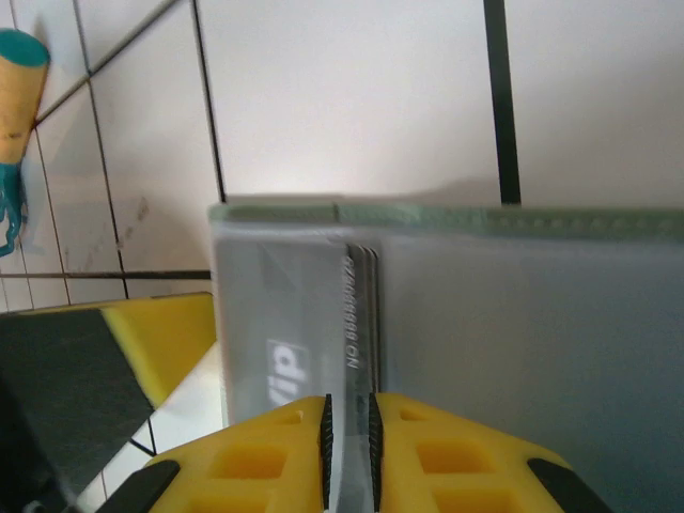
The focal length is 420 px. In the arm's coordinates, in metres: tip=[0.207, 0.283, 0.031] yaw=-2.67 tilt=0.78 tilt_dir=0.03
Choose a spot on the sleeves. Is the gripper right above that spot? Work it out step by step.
Sleeves: pixel (361, 289)
Spot straight below the gripper: (395, 390)
Gap right in the picture ≈ -0.007 m
Gap up in the picture ≈ 0.025 m
Picture right, in the arm's axes = (cos(yaw), sin(yaw)) = (cos(-2.67), sin(-2.67)) = (-0.891, -0.454)
Picture up, in the arm's axes = (-sin(yaw), cos(yaw)) = (0.454, -0.891)
Move = gap right · picture right + gap up · picture up = -0.007 · (-0.891, -0.454) + 0.025 · (0.454, -0.891) = (0.018, -0.019) m
Goal = tip + move = (0.207, 0.283) + (0.018, -0.019) = (0.225, 0.264) m
Distance to move = √(0.018² + (-0.019)²) = 0.026 m
Lined up (within 0.02 m)? 0.026 ≥ 0.02, so no
